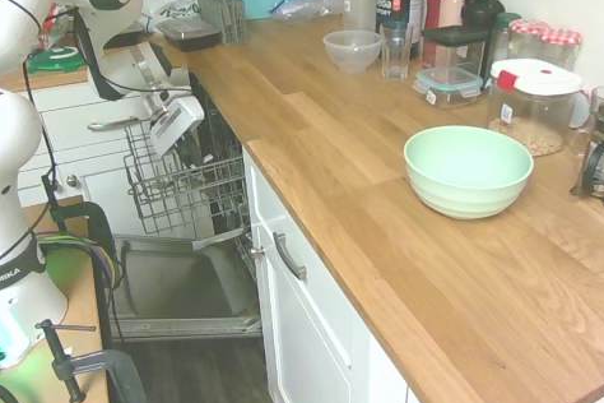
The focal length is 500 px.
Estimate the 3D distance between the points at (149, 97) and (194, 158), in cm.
18.4
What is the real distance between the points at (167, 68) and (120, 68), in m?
0.104
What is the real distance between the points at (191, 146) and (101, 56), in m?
0.290
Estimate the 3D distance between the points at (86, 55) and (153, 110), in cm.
22.2
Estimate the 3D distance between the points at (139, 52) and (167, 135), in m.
0.216
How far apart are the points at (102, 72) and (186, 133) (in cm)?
23.5
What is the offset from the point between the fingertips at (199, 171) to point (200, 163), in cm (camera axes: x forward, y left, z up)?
-0.2, -0.4, 1.9
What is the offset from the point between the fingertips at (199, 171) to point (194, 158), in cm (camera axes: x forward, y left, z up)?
-1.1, 0.9, 3.2
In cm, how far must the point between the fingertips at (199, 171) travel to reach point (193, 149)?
5.6
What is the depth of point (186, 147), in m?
1.220
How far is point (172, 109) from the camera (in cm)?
120.4
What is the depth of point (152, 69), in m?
1.145
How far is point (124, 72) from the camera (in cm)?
112.1
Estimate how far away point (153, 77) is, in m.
1.159
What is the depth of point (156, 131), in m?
1.272
